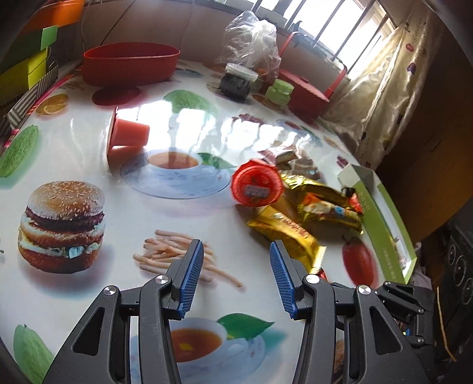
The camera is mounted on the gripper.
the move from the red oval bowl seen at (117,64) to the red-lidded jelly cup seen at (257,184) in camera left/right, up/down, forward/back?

Right 20.7 cm, down 20.2 cm, back 2.2 cm.

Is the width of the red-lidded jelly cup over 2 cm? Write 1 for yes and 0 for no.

1

